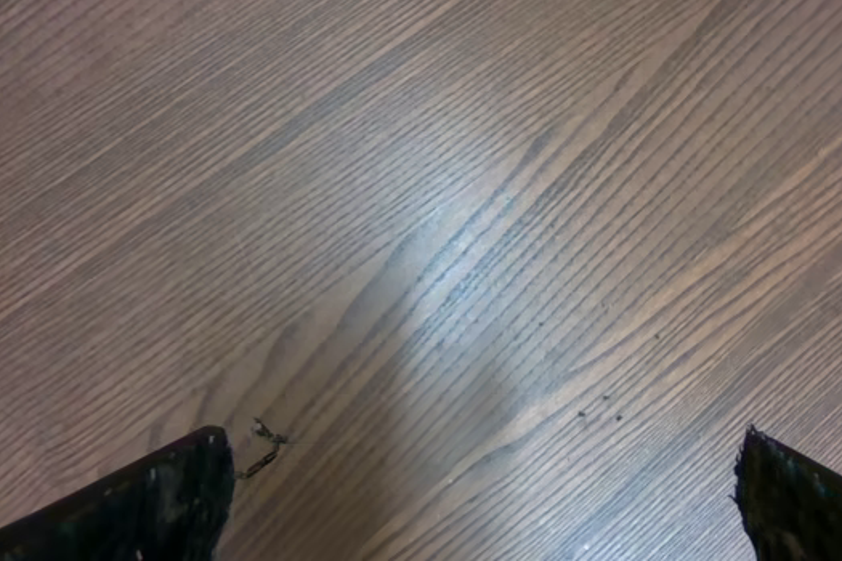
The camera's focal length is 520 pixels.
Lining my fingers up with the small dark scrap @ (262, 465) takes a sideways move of 122 millimeters left.
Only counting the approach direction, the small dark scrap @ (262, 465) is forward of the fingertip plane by 132 millimeters.
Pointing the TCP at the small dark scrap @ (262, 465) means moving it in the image down.
